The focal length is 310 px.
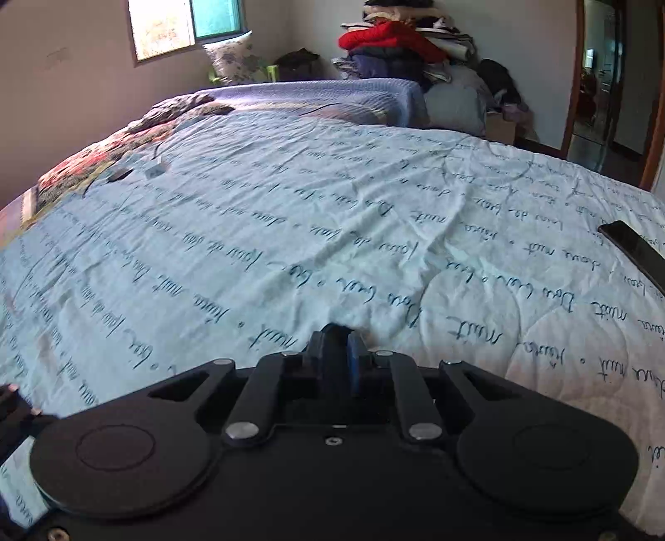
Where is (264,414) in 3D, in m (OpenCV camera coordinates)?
(-0.015, 0.032, 0.062)

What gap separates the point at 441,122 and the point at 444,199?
66.29 inches

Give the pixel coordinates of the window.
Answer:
[187, 21]

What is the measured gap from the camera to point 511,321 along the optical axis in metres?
0.21

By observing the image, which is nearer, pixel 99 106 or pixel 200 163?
pixel 200 163

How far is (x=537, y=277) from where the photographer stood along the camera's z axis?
24.4cm

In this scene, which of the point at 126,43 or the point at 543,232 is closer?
the point at 543,232

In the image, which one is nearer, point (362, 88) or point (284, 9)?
point (362, 88)

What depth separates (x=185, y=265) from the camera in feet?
0.99

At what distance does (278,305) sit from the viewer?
0.25m

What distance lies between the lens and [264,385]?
0.247ft

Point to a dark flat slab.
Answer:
(636,249)

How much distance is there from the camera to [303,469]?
4.7 centimetres

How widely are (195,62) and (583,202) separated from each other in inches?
107.55

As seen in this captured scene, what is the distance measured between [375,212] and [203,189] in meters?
0.28

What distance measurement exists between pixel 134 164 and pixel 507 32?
250.0cm

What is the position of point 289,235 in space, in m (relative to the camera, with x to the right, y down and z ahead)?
(-0.047, -0.037, 0.322)

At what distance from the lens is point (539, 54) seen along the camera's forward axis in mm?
1482

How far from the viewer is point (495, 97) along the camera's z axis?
168.4cm
